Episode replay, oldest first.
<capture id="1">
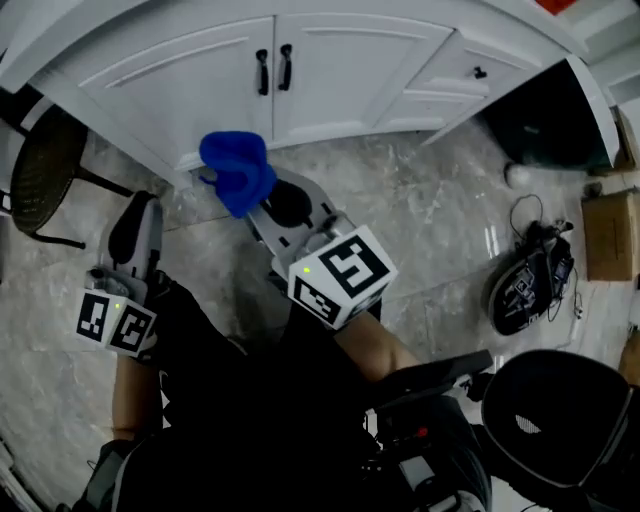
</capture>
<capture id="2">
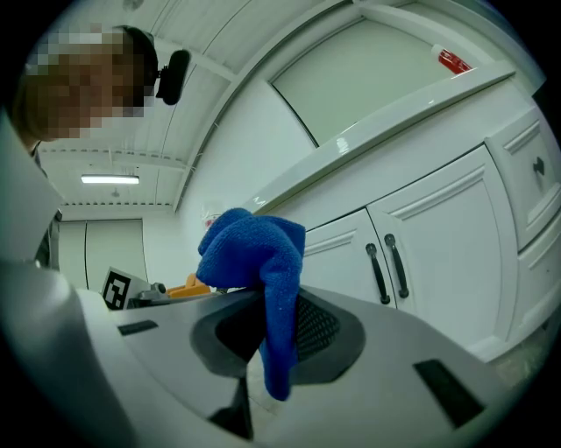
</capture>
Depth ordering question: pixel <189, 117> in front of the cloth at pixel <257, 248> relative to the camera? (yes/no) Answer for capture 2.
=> No.
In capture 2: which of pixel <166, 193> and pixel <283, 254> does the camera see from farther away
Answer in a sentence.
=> It would be pixel <166, 193>.
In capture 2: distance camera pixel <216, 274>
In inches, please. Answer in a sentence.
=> Its depth is about 3.0 in.
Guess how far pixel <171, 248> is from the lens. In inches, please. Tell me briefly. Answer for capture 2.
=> Maybe 115.2 in.
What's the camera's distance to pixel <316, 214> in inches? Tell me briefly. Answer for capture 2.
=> Looks like 11.4 in.
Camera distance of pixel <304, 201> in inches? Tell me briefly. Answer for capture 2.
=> Estimated at 12.0 in.
